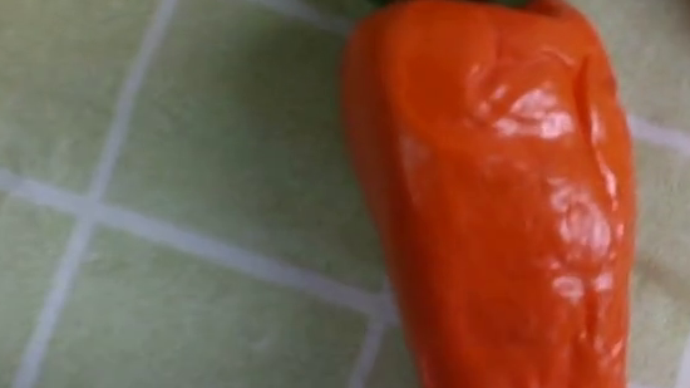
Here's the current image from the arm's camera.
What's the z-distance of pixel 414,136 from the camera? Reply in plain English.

Seen from the camera, pixel 414,136 lies at a depth of 139 millimeters.

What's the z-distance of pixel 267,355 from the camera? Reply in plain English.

Seen from the camera, pixel 267,355 lies at a depth of 175 millimeters.

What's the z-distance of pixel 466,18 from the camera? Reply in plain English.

Seen from the camera, pixel 466,18 lies at a depth of 141 millimeters.

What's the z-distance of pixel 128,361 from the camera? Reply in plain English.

Seen from the camera, pixel 128,361 lies at a depth of 175 millimeters.

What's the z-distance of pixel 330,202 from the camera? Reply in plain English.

Seen from the camera, pixel 330,202 lies at a depth of 176 millimeters.

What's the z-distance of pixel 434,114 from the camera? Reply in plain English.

Seen from the camera, pixel 434,114 lies at a depth of 139 millimeters.

